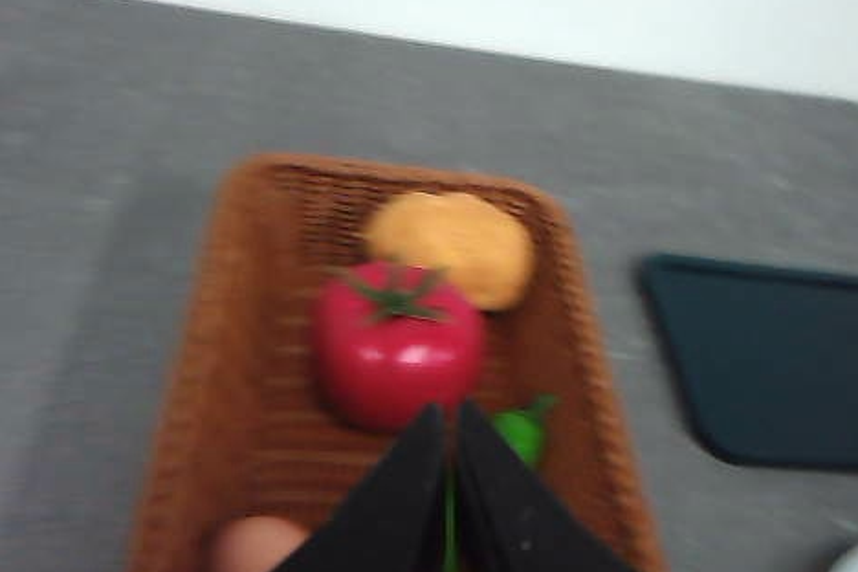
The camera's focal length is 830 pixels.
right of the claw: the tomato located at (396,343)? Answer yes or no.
No.
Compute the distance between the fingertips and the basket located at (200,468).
It measures 0.240 meters.
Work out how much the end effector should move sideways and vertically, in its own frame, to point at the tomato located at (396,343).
Move 0.025 meters left and 0.106 meters down.
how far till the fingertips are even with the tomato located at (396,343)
0.221 meters in the pointing direction.
